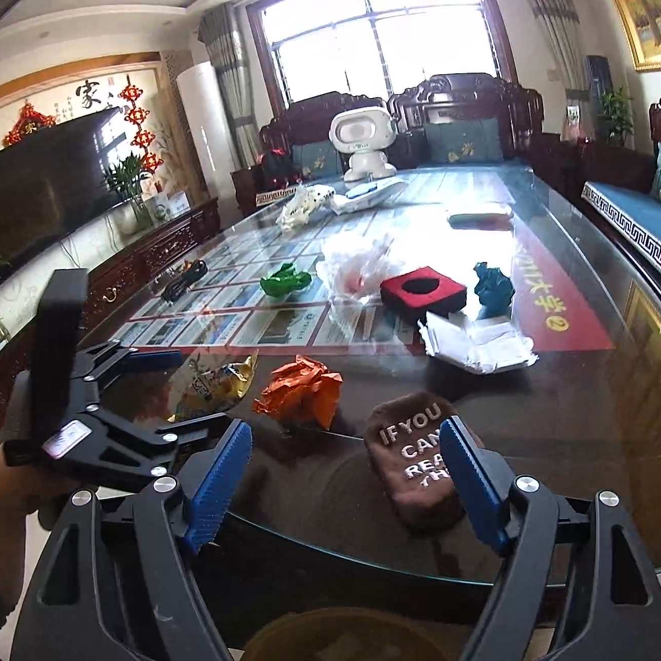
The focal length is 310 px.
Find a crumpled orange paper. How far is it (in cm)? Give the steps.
Location: (304, 389)
Opposite edges: (270, 380), (337, 407)
Apparent span = √((337 - 270)² + (407 - 380)²) = 72 px
Actual span ≈ 5.1 cm
Distance from the camera = focal length × actual span / apparent span = 310 × 5.1 / 72 = 22.0 cm
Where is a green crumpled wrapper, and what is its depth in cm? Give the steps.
Location: (287, 278)
Opposite edges: (265, 296), (303, 270)
Apparent span = √((303 - 265)² + (296 - 270)²) = 46 px
Actual span ≈ 5.8 cm
Distance from the camera = focal length × actual span / apparent span = 310 × 5.8 / 46 = 39.1 cm
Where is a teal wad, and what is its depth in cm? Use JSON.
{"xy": [495, 288], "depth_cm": 26.9}
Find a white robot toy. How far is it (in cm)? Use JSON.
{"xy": [363, 143], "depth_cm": 100.7}
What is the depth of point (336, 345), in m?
0.298
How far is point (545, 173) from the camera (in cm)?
123.7
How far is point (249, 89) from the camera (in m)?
1.937
